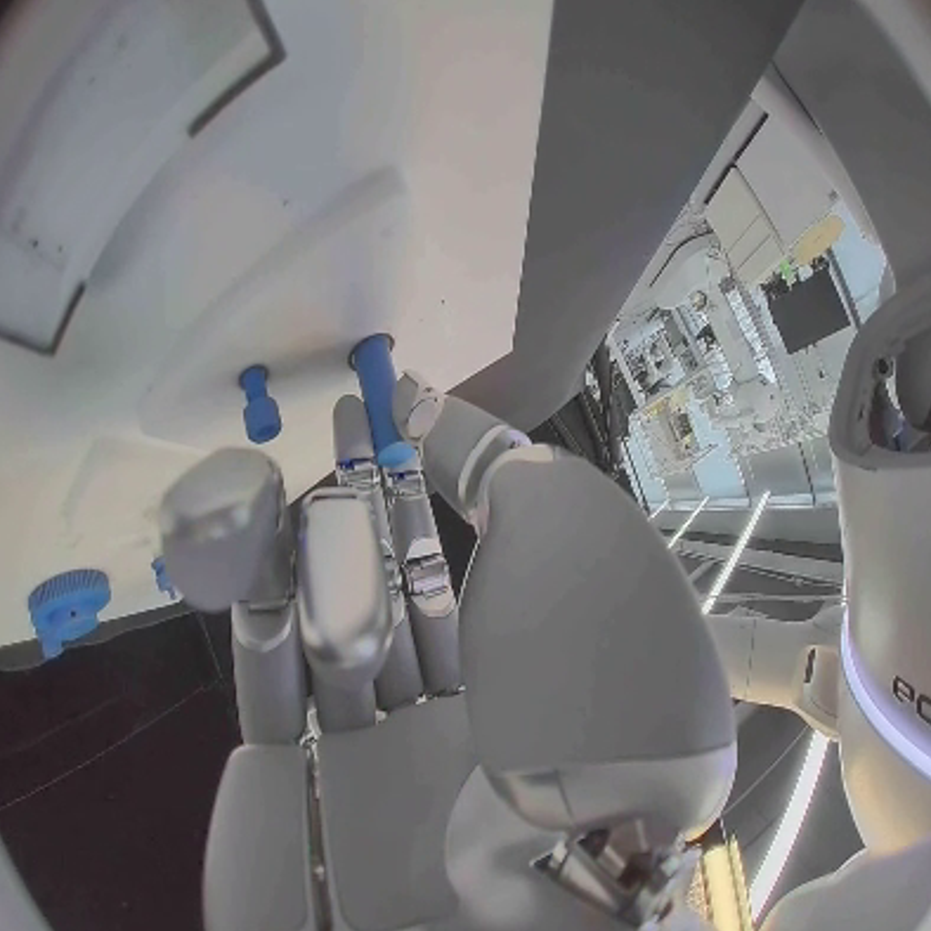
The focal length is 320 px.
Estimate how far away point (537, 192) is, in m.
0.11
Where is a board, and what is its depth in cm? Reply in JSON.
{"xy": [280, 202], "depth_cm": 5.6}
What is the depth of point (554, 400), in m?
0.53
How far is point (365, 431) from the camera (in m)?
0.12
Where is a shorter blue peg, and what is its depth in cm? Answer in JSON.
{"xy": [258, 400], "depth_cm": 9.3}
